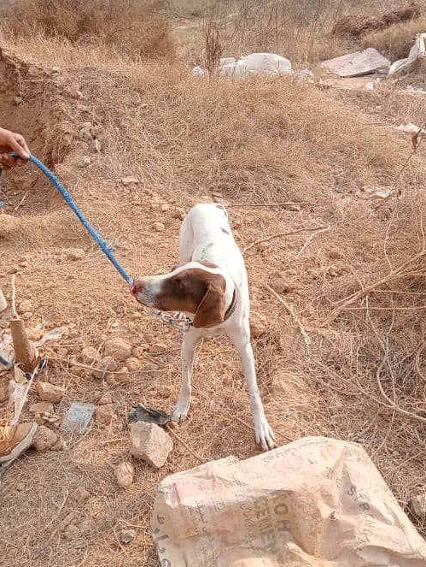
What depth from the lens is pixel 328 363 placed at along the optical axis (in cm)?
294

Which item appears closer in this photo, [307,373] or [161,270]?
[307,373]

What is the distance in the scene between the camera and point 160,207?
443 cm

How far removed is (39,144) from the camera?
5.56m

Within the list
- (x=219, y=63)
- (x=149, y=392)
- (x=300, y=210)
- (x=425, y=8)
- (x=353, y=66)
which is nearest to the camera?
(x=149, y=392)

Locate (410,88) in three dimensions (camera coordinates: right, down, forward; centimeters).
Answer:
(283, -280, 750)

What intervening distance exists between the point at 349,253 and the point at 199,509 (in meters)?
2.58

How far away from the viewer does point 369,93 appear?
7.13m

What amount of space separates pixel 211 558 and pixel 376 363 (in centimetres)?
153

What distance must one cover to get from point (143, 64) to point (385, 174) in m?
3.39

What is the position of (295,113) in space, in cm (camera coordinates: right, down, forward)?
(92, -188, 574)

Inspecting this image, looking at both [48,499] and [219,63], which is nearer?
[48,499]

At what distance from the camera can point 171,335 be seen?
3127 millimetres

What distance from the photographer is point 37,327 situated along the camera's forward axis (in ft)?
10.4

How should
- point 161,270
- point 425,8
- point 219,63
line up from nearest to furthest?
point 161,270 → point 219,63 → point 425,8

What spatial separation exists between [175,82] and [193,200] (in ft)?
6.55

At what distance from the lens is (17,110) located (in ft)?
19.3

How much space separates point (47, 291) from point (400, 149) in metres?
3.96

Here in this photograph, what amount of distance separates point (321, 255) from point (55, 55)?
4.62 m

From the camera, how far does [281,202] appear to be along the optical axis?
4.69 metres

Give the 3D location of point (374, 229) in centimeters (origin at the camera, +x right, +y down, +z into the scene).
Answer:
(131, -44, 422)

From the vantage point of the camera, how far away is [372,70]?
8355 mm

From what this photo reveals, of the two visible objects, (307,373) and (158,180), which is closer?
(307,373)
